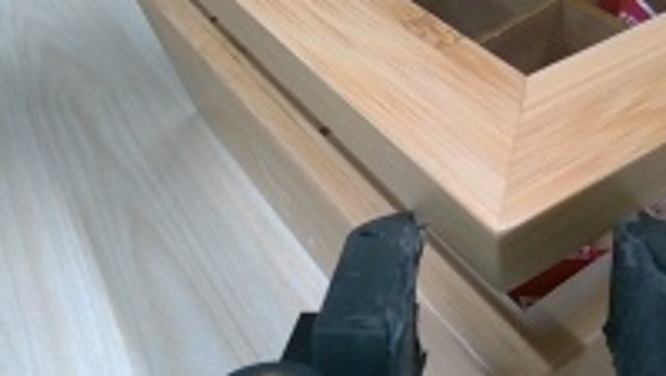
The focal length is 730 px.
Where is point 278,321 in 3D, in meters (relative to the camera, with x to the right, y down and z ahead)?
(-0.016, 0.041, 0.228)

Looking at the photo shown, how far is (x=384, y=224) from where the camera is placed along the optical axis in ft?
0.29

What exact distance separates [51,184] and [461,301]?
23.9 centimetres

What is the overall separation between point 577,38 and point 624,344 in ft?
0.37

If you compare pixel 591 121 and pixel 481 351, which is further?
pixel 481 351

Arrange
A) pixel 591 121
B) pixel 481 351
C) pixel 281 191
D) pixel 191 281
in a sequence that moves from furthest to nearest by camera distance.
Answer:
1. pixel 191 281
2. pixel 281 191
3. pixel 481 351
4. pixel 591 121

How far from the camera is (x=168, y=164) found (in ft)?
0.99

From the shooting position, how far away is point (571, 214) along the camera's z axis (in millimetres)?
83

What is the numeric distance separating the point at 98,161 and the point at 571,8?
21.1 cm

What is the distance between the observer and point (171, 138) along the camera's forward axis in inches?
12.36

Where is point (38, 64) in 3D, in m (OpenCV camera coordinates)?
(-0.143, -0.061, 0.390)

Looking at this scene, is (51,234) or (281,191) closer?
(281,191)

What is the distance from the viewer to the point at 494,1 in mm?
204

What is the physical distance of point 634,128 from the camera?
8.6 centimetres

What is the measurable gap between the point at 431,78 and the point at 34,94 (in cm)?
30.7

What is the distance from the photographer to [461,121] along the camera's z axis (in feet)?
0.31

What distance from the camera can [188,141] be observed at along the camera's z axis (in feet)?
1.01

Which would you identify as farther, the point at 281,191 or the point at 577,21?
the point at 281,191

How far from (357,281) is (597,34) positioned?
0.12m

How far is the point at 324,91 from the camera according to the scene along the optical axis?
11.3 centimetres

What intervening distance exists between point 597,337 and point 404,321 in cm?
5.4

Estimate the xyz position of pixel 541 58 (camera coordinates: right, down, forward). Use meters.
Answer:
(0.054, -0.034, 0.182)

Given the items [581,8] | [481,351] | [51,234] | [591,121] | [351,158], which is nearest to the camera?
[591,121]
